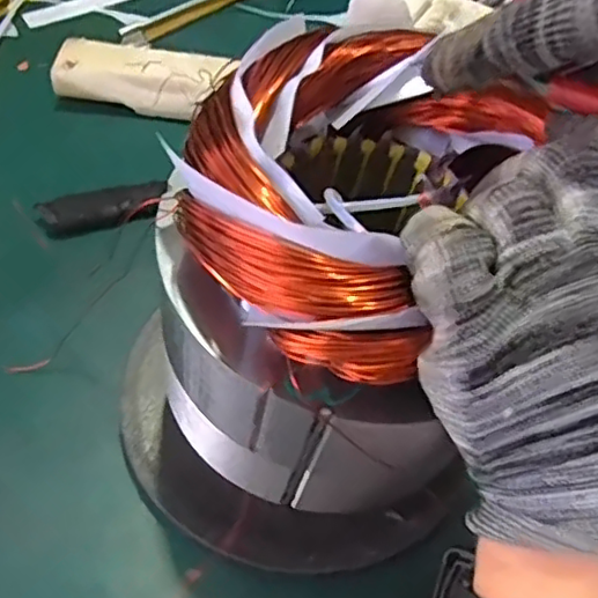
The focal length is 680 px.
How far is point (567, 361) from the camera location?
19.7 cm

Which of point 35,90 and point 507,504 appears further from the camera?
point 35,90

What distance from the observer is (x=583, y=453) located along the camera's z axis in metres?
0.21

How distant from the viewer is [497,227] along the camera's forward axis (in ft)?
0.64

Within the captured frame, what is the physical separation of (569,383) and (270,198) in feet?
0.34

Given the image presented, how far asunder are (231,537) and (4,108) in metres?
0.37

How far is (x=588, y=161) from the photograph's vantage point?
208mm

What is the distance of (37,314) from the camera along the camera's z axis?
405mm

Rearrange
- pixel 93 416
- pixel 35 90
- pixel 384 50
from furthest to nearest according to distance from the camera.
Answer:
pixel 35 90 > pixel 93 416 > pixel 384 50

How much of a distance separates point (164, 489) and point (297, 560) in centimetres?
7.8

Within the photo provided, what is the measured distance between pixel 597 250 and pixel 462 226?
0.120 ft

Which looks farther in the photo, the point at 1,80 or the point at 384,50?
the point at 1,80

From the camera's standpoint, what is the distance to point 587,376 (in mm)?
199

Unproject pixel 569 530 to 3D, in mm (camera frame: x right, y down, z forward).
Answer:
(83, 72, 214)

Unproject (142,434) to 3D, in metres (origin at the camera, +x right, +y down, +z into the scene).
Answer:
(-0.086, 0.074, 0.361)

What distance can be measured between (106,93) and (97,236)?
0.430 feet

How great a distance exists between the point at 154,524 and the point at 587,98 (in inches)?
10.25

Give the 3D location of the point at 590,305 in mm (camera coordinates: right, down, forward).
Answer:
(77, 3, 195)

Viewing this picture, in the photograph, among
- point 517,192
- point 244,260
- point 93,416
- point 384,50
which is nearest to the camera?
point 517,192

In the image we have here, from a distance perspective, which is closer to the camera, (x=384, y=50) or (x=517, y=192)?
(x=517, y=192)

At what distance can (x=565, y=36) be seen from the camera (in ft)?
0.67

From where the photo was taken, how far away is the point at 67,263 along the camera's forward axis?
1.387 feet

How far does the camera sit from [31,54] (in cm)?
54.5
